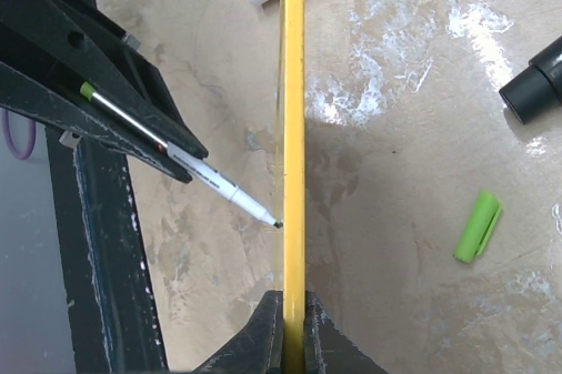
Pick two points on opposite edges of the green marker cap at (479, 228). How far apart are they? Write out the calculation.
Physical size ~ 4.1 cm
Edges: (465, 262), (493, 196)
Size in the image = sqrt((493 - 465)**2 + (262 - 196)**2) = 72 px
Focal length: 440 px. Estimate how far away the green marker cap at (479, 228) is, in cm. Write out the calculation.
Depth = focal length * physical size / size in the image = 440 * 4.1 / 72 = 25.1 cm
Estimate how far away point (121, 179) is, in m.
0.43
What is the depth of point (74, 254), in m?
0.45
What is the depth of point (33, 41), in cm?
19.8
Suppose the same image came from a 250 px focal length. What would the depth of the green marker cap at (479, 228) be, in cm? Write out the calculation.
Depth = focal length * physical size / size in the image = 250 * 4.1 / 72 = 14.2 cm
